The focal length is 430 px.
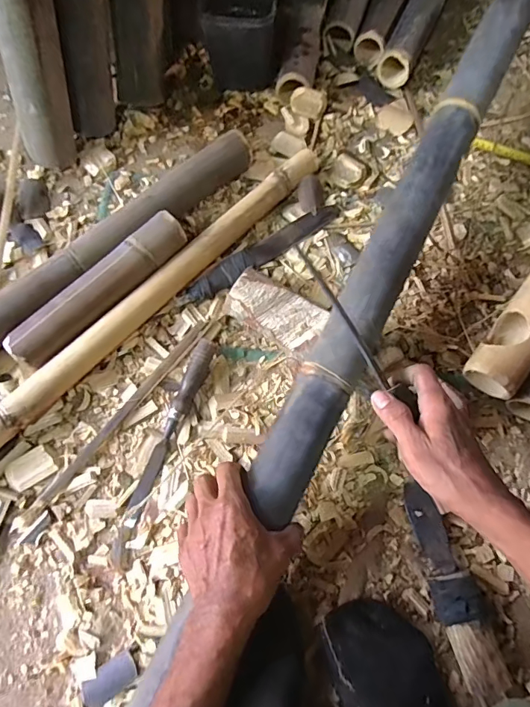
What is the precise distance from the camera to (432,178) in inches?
20.82

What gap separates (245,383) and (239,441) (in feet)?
0.26

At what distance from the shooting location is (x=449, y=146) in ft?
1.77

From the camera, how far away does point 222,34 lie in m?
0.62

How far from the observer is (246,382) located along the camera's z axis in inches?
22.56

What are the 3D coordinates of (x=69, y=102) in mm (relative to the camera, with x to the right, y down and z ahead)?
(-279, -359, 613)

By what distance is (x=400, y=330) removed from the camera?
0.59 metres

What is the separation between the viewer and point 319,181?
66.0cm

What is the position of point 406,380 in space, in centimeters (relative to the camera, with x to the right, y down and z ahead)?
(14.5, 2.8, 44.0)

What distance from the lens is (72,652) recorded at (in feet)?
1.53

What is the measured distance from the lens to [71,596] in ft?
1.59

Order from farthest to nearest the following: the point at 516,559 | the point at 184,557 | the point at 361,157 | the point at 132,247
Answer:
1. the point at 361,157
2. the point at 132,247
3. the point at 184,557
4. the point at 516,559

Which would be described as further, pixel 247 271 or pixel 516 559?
pixel 247 271

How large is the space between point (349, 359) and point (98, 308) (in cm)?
32.7

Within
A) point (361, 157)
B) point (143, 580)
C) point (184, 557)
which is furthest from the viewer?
point (361, 157)

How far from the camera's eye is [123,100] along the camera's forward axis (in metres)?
0.70

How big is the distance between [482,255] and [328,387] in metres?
0.36

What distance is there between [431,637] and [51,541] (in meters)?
0.45

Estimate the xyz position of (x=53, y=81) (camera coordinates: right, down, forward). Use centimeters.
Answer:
(-28.4, -36.5, 57.7)

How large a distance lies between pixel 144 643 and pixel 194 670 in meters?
0.20

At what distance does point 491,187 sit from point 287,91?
35.5 cm

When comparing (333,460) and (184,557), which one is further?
(333,460)

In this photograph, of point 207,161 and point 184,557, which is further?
point 207,161
